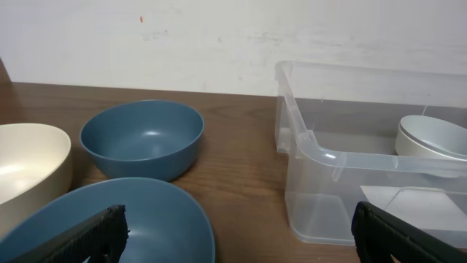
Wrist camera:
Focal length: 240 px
(1) In which direction, left or right, would the blue bowl near (140, 137) travel across the frame if it were brought toward the middle?
a. left
b. right
Solution: b
(2) Would a gripper starting at the right edge of the image have less or more risk of hitting the container near (344, 104) than one at the left edge?
a. less
b. more
Solution: b
(3) If this photo were mirrored left to right, would the part of the container near (344, 104) end up on the left half?
a. no
b. yes
Solution: b
